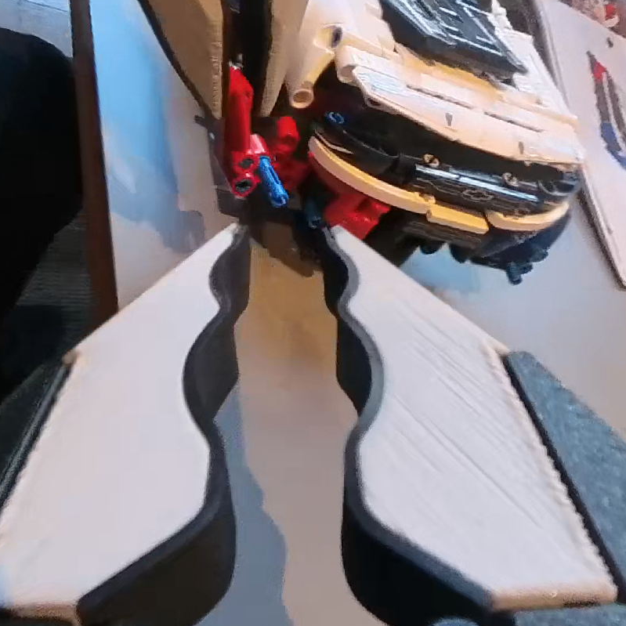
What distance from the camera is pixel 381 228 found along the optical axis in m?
0.210

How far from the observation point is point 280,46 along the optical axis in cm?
15.4

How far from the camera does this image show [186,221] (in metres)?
0.216

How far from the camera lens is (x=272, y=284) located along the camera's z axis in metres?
0.221

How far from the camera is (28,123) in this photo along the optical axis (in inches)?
13.84

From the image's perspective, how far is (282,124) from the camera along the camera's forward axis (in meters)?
0.193
